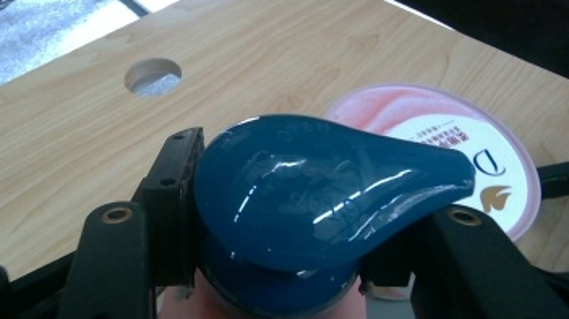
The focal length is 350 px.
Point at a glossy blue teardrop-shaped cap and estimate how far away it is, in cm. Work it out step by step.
Position in the image: (312, 187)
Opposite edges: (197, 171), (413, 221)
Size in the image = √((413 − 197)² + (221 − 171)²) = 222 px
Actual size ≈ 4.5 cm
Distance = focal length × actual size / size in the image = 350 × 4.5 / 222 = 7.1 cm
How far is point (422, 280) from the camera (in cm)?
7.3
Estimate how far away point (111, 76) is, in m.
0.309
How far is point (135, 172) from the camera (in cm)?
24.6
